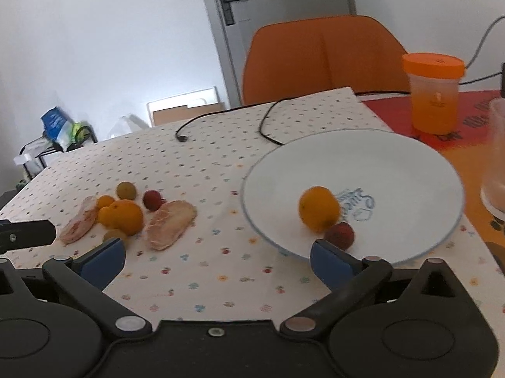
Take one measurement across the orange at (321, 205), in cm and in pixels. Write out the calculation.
True size ≈ 3.2 cm
Endpoints: (302, 221), (334, 196)
Size in the image = √((334 - 302)² + (221 - 196)²) = 41 px
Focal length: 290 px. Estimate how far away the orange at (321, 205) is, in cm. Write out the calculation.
Depth = focal length · true size / size in the image = 290 · 3.2 / 41 = 22.6 cm
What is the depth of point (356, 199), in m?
0.25
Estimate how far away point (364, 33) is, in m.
0.63
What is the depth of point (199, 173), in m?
0.38
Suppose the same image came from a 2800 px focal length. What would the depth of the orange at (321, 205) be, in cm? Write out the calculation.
Depth = focal length · true size / size in the image = 2800 · 3.2 / 41 = 218.5 cm
